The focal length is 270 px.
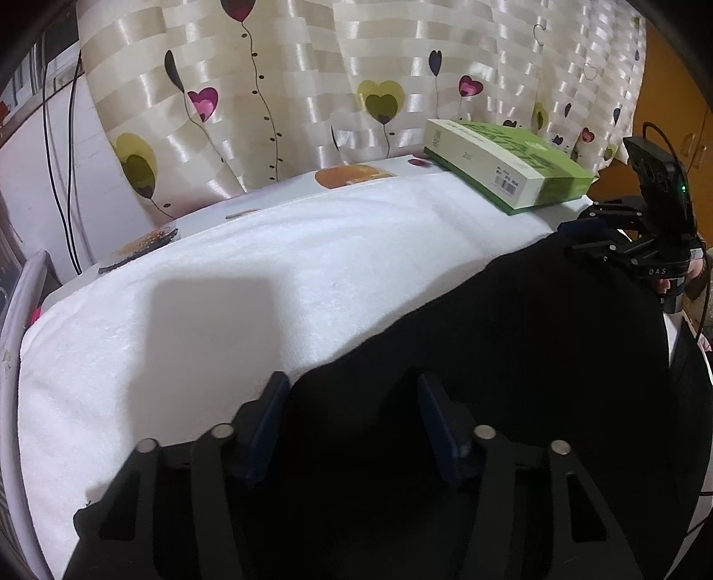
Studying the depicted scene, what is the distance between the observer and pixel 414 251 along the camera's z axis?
7.03 inches

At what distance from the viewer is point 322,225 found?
189mm

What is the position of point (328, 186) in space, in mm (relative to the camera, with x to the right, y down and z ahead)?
(-21, -107, 225)

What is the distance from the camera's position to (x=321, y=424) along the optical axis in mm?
103

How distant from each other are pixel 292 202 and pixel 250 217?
0.036 metres

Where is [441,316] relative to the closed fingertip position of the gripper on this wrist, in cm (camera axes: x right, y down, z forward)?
(4.7, -3.1, 0.7)

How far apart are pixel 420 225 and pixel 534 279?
9.2 cm

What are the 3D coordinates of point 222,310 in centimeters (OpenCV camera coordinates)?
(-7.3, 0.1, 14.3)

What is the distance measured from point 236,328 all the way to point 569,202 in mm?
413

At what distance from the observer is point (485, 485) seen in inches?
2.00

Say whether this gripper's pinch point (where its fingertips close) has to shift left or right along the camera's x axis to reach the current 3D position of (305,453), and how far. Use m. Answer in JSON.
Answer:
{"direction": "left", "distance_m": 0.018}

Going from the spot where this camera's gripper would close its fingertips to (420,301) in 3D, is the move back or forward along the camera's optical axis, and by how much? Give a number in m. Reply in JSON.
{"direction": "forward", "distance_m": 0.024}

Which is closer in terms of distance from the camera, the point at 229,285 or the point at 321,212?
the point at 229,285

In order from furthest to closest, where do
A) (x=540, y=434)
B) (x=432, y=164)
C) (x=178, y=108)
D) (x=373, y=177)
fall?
(x=432, y=164) > (x=373, y=177) > (x=178, y=108) > (x=540, y=434)

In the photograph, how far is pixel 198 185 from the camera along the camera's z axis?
20.3cm

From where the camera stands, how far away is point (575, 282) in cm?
15.4

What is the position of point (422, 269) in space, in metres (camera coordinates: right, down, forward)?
(0.045, -0.025, 0.170)

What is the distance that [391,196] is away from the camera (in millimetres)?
216

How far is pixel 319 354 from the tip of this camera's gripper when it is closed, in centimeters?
2.0

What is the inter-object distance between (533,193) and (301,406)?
0.863 ft

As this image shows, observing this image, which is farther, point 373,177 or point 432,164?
point 432,164

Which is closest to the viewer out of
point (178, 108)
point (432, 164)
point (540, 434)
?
point (540, 434)

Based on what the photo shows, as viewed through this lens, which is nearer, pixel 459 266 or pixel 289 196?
pixel 459 266

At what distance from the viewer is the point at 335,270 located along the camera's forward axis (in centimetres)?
16.4

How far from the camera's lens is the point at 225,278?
0.156 m

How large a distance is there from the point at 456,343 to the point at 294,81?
0.272m
